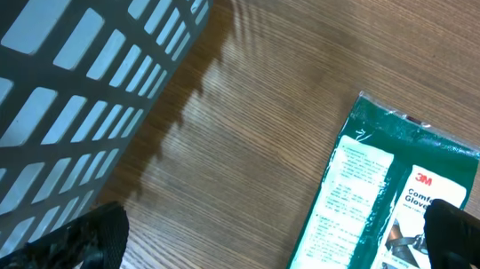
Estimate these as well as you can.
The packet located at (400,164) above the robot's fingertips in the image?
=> Yes.
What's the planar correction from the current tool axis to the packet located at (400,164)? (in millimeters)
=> The gripper should go 114 millimeters right and 88 millimeters down.
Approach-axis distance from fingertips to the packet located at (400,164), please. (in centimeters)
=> Around 15.1 centimeters to go.
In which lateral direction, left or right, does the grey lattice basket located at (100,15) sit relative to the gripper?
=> I'm going with left.
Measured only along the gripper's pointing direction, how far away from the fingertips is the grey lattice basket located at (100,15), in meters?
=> It's 0.057 meters.
